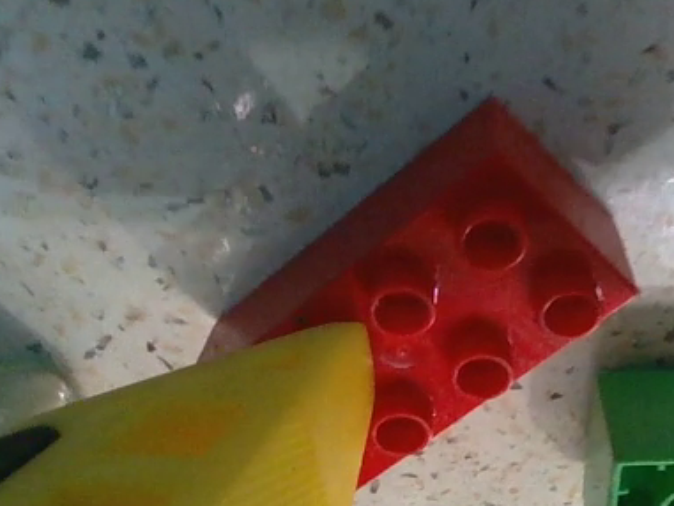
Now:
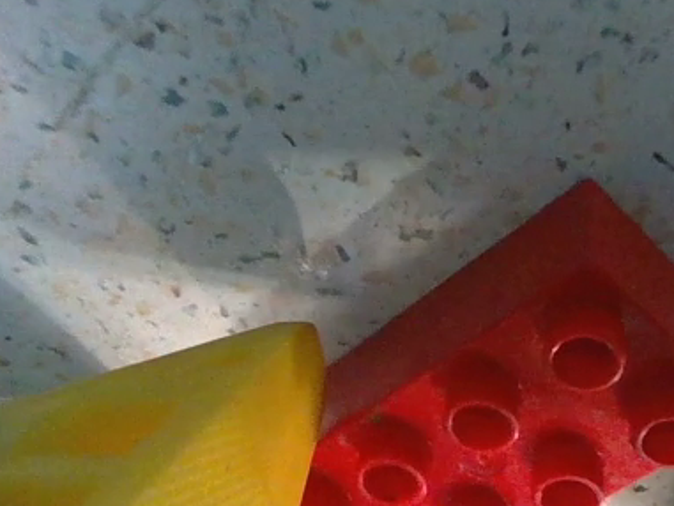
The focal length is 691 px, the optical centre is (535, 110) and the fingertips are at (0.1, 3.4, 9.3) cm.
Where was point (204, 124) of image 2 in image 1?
[124, 77]
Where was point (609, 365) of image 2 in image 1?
[514, 246]
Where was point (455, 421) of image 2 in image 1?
[377, 310]
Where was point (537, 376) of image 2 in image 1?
[450, 263]
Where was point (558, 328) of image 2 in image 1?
[467, 216]
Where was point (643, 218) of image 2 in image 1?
[539, 137]
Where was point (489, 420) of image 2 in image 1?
[408, 308]
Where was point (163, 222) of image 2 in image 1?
[86, 176]
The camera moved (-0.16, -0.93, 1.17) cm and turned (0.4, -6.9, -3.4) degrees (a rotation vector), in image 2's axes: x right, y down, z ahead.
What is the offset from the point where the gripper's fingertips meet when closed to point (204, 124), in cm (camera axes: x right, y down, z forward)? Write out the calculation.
Same point in image 1: (124, 77)
Lens distortion: small
With the camera's turn undone = (124, 77) rotated by (-0.4, 6.9, 3.4) degrees = (232, 63)
Shift in y = 63 - 124 = -61 px
Pixels from centre = 63 - 110 = -47 px
Depth = (focal length * move down - pixels from centre * move ahead) / shift = (691 * (-0.93) - (-47) * 1.17) / (-61) = (-642.63 - (-54.99)) / (-61) = -587.64 / (-61) = 9.6 cm
Right of the camera = (x - centre x) * depth / focal length = (204 - 535) * 9.6 / 691 = -4.6 cm
Down from the camera = (y - centre y) * depth / focal length = (124 - 110) * 9.6 / 691 = 0.2 cm
From the fingertips = (right, down, depth) - fingertips = (-4.6, 0.2, 9.6) - (0.1, 3.4, 9.3) = (-4.7, -3.2, 0.3) cm
Between the fingers? no
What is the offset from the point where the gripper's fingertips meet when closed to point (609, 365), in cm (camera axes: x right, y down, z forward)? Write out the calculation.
Same point in image 1: (514, 246)
Lens distortion: small
With the camera's turn undone = (514, 246) rotated by (-0.4, 6.9, 3.4) degrees = (589, 252)
Shift in y = 252 - 365 = -113 px
Pixels from centre = 252 - 110 = 142 px
Depth = (focal length * move down - pixels from centre * move ahead) / shift = (691 * (-0.93) - 142 * 1.17) / (-113) = (-642.63 - 166.14) / (-113) = -808.77 / (-113) = 7.2 cm
Right of the camera = (x - centre x) * depth / focal length = (609 - 535) * 7.2 / 691 = 0.8 cm
Down from the camera = (y - centre y) * depth / focal length = (365 - 110) * 7.2 / 691 = 2.7 cm
From the fingertips = (right, down, depth) - fingertips = (0.8, 2.7, 7.2) - (0.1, 3.4, 9.3) = (0.7, -0.7, -2.1) cm
Between the fingers? maybe
